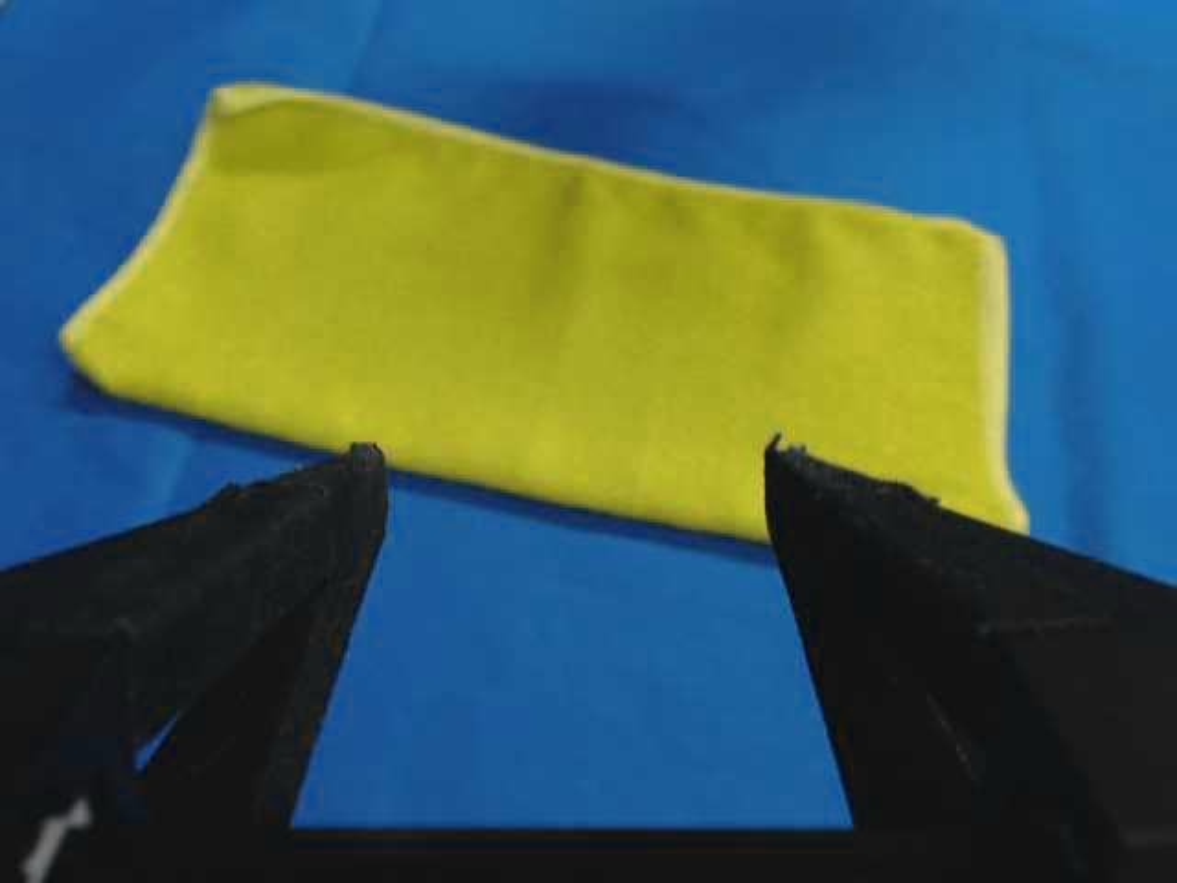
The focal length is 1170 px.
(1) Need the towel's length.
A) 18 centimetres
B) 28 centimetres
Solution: B)
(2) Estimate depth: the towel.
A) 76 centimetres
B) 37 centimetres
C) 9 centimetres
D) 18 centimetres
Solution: B)
